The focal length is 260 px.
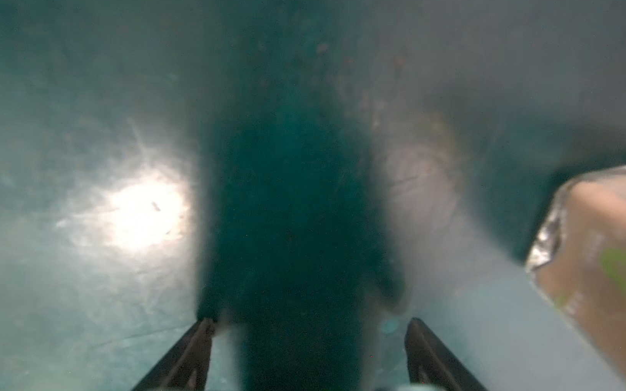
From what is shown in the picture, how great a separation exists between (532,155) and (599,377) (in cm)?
18.3

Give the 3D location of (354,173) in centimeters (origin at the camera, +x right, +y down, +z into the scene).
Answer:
(1.1, -0.5, 6.8)

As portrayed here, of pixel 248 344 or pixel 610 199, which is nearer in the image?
pixel 610 199

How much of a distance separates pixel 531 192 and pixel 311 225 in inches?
2.59

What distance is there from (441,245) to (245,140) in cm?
6.8

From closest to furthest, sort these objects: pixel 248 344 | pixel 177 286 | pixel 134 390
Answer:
pixel 134 390
pixel 177 286
pixel 248 344

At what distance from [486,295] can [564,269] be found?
0.095ft

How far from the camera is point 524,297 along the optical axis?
0.350 feet

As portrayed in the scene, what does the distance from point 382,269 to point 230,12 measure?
0.08 m

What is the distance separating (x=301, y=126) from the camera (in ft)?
0.20

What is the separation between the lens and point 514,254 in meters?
0.09

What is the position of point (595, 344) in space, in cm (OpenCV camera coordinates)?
(7.8, 3.9, 7.5)

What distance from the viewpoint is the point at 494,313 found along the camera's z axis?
110 mm

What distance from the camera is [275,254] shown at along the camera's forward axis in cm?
7.9

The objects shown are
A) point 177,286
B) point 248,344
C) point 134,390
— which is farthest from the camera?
point 248,344

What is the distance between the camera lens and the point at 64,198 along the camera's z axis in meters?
0.06

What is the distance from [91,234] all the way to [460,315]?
13.0 centimetres

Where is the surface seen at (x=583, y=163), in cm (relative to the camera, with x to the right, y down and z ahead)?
(7.7, -0.9, 7.5)

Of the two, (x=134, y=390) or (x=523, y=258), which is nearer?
(x=134, y=390)

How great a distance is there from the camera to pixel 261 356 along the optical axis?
108 millimetres

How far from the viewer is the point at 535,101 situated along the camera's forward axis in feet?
0.21

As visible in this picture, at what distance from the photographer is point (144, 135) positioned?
5.7 cm

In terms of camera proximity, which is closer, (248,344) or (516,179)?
(516,179)
